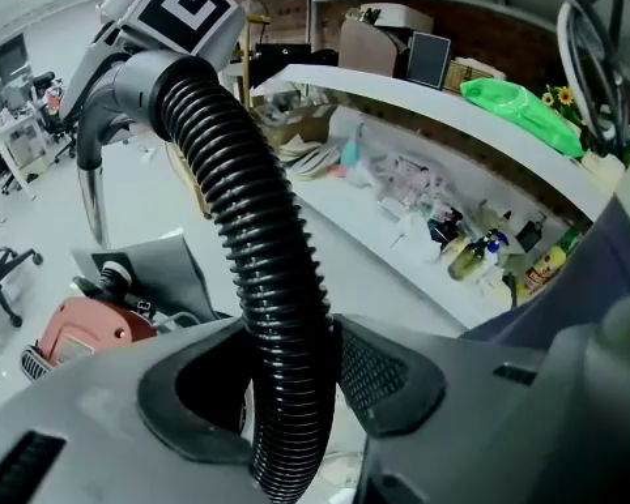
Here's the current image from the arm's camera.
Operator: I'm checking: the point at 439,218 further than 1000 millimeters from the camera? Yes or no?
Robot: No
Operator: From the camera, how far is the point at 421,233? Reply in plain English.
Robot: It's 589 millimeters away.
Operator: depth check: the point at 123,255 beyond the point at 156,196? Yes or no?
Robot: No
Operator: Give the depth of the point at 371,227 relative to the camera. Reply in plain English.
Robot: It's about 654 millimeters away.
